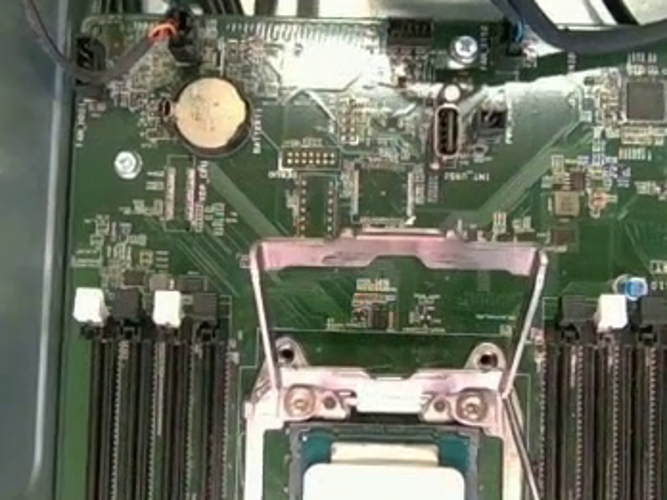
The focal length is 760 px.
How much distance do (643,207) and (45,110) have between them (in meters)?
0.17

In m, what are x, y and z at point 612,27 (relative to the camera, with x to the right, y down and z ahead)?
(0.085, -0.068, 0.230)

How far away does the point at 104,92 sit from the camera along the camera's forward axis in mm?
219

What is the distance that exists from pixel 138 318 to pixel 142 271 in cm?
2.0

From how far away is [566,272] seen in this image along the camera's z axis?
8.29 inches

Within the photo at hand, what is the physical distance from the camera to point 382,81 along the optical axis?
0.710 feet

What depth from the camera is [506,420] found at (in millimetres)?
205

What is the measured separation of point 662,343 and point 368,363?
7.9 cm

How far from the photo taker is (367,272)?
211mm

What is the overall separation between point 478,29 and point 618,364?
4.00 inches

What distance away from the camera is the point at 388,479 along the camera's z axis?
20.0 cm

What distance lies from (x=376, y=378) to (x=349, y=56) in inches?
3.57

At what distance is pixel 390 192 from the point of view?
214mm

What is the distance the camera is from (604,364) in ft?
0.67

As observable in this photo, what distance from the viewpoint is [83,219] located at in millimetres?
216

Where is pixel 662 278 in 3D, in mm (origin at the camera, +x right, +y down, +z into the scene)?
(92, 8, 210)

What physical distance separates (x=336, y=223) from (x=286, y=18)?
0.06 m

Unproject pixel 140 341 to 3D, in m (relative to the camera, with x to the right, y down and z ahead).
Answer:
(-0.052, 0.025, 0.206)
